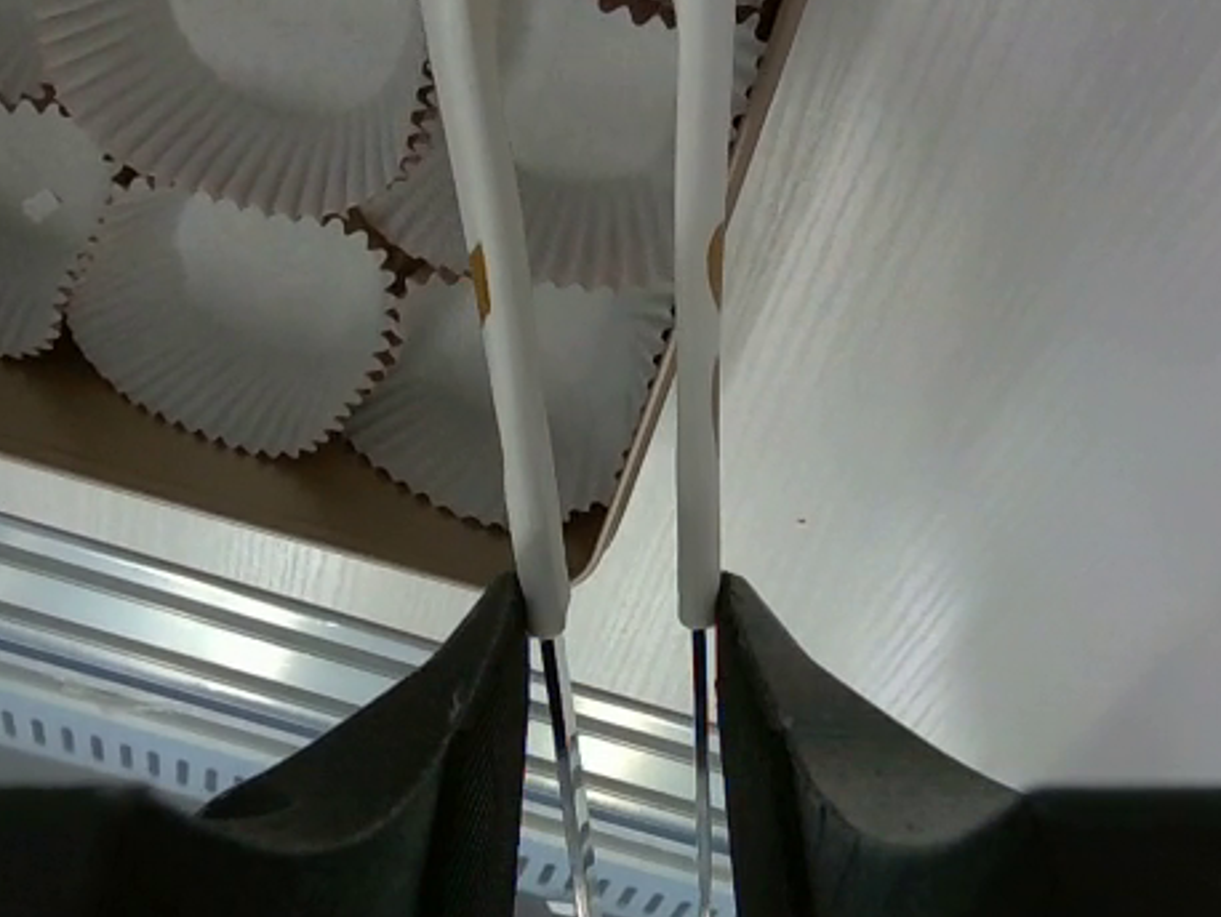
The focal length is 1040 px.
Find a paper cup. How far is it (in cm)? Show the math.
Position in the image: (241, 321)
Endpoints: (89, 258), (382, 372)
Size in pixels = sqrt((382 - 89)^2 + (372 - 258)^2) = 314 px
Physical size: about 6.6 cm
Depth = focal length * physical size / size in pixels = 1040 * 6.6 / 314 = 21.9 cm
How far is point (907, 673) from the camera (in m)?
0.307
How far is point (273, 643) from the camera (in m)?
0.336
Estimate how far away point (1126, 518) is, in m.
0.260
